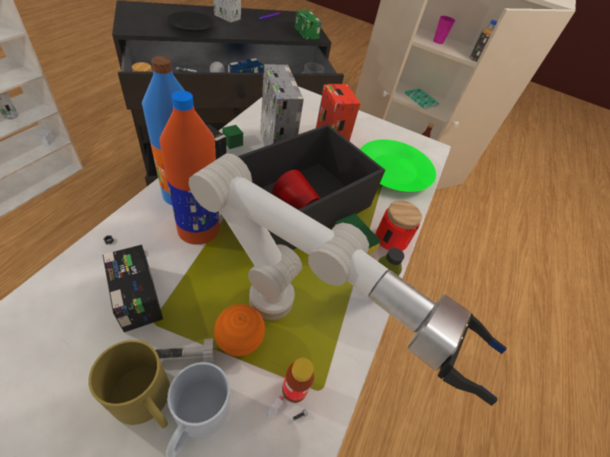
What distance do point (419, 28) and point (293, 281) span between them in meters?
1.878

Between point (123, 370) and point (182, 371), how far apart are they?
0.381 feet

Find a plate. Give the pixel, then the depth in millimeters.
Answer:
[401,165], 1016 millimeters

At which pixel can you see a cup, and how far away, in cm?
(294, 190), 77.9 cm

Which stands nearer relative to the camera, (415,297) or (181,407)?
(415,297)

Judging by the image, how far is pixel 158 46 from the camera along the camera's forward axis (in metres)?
1.361

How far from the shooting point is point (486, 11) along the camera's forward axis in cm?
179.8

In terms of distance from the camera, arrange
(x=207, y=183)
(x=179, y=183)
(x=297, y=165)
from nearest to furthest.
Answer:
(x=207, y=183)
(x=179, y=183)
(x=297, y=165)

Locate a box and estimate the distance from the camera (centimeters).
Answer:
(280, 104), 79.8 centimeters

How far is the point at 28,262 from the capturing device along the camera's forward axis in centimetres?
143.3

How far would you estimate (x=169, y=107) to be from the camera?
0.625m

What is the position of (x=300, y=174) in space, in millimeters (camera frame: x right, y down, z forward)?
(-10, -123, 811)

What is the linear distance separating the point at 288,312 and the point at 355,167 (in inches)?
15.63

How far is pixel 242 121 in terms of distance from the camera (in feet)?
3.448

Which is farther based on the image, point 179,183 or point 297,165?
point 297,165

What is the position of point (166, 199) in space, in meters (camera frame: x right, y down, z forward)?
(-0.310, -0.064, 0.796)

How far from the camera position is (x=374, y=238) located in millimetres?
777

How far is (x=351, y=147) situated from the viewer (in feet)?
2.776

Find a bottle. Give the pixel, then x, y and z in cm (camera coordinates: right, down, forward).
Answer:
(182, 162), at (-19.9, -10.7, 57.6)

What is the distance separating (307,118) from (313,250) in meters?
0.717

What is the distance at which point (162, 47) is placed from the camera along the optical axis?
1370 millimetres
